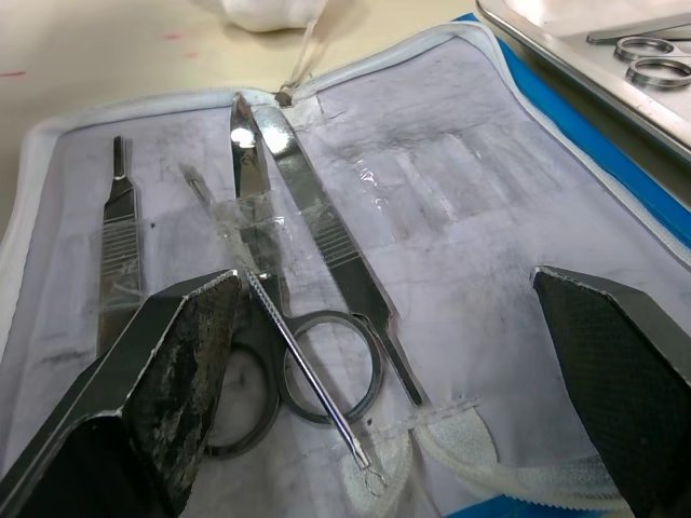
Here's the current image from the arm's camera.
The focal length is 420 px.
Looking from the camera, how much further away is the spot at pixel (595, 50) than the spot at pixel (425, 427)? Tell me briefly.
10.5 centimetres farther.
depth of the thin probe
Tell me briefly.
9.0 centimetres, roughly.
